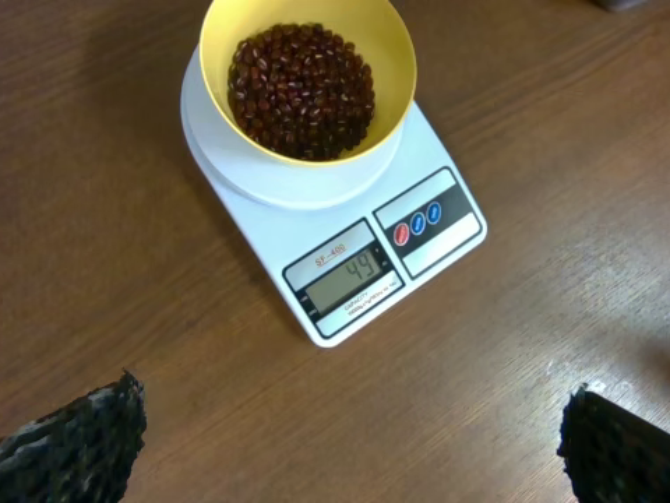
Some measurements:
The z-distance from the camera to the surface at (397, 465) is 12.4 inches.
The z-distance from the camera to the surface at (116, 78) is 12.5 inches.
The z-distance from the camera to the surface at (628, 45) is 15.3 inches.
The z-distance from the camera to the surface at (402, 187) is 12.4 inches.
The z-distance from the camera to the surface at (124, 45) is 12.6 inches.
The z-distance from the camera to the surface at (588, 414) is 3.5 inches.
